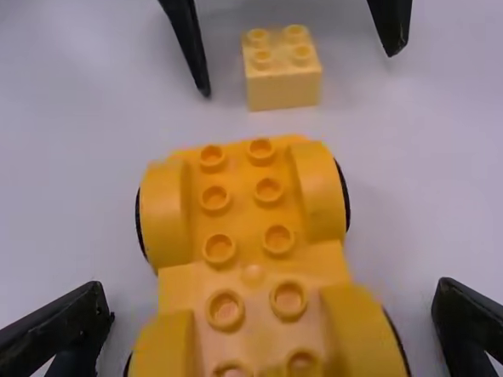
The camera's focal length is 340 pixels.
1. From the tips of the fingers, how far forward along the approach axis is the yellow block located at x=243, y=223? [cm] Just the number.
1.0
